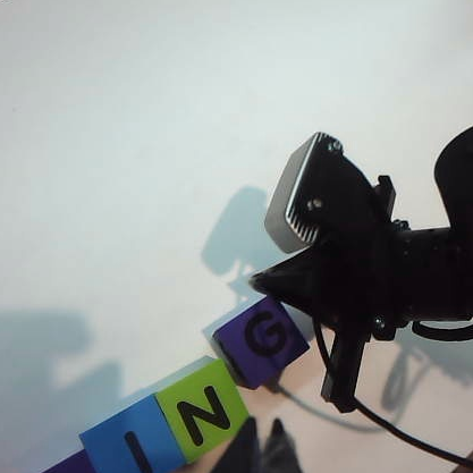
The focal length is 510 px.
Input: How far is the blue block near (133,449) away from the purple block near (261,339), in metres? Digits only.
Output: 0.107
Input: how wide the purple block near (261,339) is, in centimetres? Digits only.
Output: 5.3
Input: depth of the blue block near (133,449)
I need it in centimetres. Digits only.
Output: 33.5
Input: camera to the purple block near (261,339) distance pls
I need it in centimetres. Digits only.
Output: 37.1
